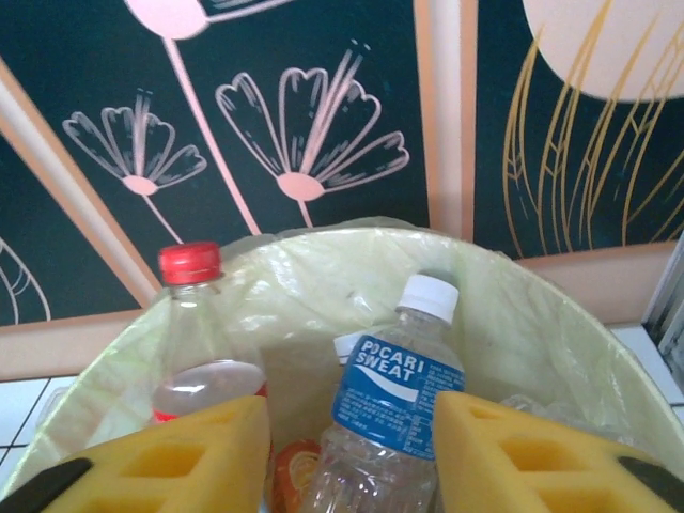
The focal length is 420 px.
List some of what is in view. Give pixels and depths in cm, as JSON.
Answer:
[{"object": "pale green bag", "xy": [321, 289], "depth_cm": 28.4}]

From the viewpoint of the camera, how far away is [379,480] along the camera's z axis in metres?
0.196

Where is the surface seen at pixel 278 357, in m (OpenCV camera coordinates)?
(-0.044, 0.067, 0.292)

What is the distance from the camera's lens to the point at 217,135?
35.6cm

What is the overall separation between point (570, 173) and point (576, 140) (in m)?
0.033

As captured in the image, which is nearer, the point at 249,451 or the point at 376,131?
the point at 249,451

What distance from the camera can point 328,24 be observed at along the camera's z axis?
0.974ft

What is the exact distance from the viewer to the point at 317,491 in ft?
0.669

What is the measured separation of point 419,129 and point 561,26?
0.121 meters

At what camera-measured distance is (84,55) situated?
312mm

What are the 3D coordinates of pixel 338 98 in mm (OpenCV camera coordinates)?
(-3, -129, 334)

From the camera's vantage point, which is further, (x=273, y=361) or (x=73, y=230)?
(x=73, y=230)

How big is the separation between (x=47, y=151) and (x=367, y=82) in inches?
11.21

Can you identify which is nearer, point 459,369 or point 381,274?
point 459,369

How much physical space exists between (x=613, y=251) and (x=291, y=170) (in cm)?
34.7

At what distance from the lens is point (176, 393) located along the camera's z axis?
8.84 inches

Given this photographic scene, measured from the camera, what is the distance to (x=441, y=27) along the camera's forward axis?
298 mm

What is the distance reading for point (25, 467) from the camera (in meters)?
0.180
